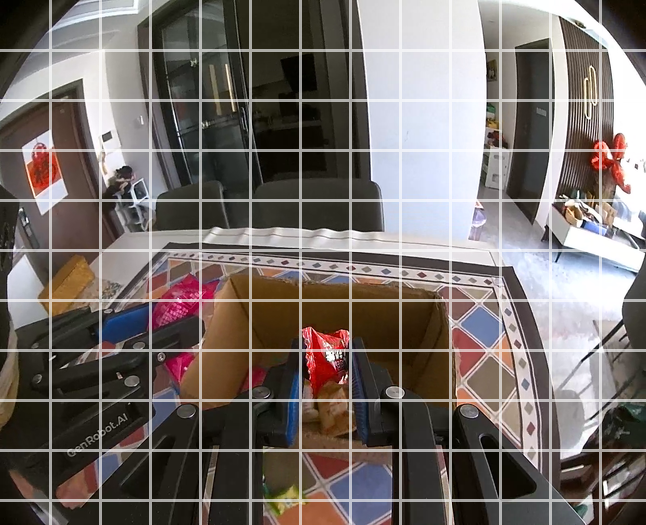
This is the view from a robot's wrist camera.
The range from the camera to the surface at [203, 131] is 1.352 m.
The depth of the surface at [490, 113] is 2.420 m.
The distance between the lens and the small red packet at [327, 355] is 0.106 m.
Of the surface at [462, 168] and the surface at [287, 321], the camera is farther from the surface at [462, 168].
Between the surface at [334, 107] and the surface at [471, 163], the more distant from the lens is the surface at [334, 107].
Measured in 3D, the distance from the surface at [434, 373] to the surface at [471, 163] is 1.226 m.
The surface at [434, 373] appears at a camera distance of 0.208 m.
